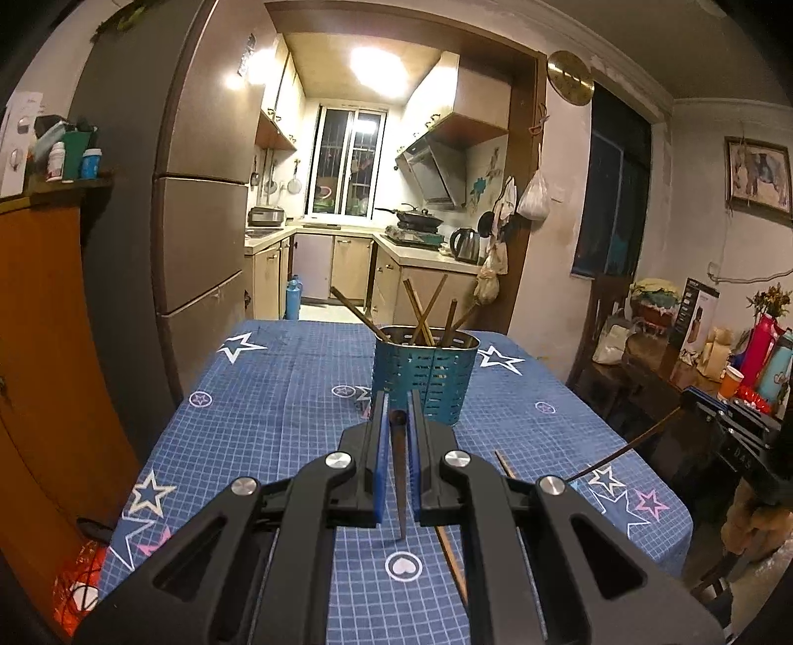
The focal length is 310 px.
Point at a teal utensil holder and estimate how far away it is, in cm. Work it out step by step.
Position in the image: (439, 372)
Edges: (374, 357), (469, 382)
Apparent size = sqrt((469 - 374)**2 + (382 - 357)**2) = 98 px
Real size ~ 14.8 cm
Distance from the camera = focal length * real size / apparent size = 310 * 14.8 / 98 = 46.8 cm
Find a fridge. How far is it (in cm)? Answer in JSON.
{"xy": [188, 209], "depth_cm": 63.3}
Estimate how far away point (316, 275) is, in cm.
301.9
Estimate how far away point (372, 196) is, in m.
3.36
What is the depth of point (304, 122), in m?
2.75
